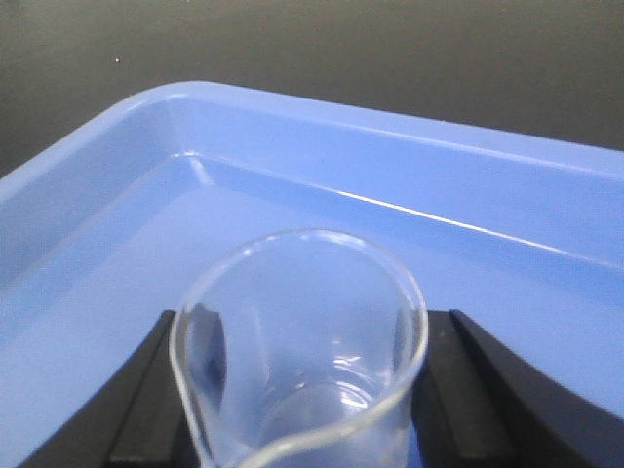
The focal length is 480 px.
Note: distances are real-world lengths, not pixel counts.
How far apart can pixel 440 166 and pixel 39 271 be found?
0.534 feet

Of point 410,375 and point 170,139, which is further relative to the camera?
point 170,139

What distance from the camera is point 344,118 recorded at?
194mm

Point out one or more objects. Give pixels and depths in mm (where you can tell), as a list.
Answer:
- blue tray (145, 225): 216 mm
- small clear glass beaker (321, 389)

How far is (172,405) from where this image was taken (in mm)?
82

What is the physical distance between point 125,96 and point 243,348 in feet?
0.829

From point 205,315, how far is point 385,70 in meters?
0.236

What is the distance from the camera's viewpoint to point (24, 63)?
39.0 cm

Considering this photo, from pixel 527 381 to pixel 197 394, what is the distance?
0.188ft

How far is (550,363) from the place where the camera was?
0.476 ft

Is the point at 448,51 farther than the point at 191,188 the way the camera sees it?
Yes

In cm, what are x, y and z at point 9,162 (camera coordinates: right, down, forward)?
(-17.2, -3.2, 27.4)

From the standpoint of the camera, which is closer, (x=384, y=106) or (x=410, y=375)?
(x=410, y=375)

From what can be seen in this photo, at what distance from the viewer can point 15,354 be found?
0.171 m

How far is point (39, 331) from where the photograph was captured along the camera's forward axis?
17.7 centimetres

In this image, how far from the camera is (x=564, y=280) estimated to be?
0.164 metres

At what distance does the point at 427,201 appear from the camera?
183 mm

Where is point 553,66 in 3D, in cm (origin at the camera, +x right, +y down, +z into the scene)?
(13.7, -8.6, 27.7)
